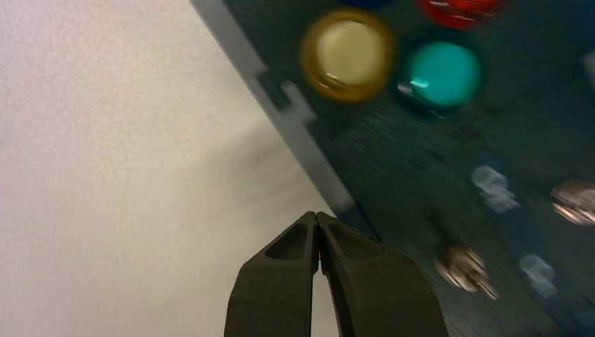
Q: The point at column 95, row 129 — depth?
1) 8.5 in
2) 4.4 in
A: 1) 8.5 in
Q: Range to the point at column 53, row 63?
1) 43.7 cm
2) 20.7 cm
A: 2) 20.7 cm
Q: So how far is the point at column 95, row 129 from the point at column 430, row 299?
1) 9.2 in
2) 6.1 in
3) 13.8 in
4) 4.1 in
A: 1) 9.2 in
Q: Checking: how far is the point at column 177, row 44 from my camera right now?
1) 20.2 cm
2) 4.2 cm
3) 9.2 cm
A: 1) 20.2 cm
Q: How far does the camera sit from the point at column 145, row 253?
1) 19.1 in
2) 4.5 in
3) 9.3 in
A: 3) 9.3 in
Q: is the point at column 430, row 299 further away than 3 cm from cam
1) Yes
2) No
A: 1) Yes
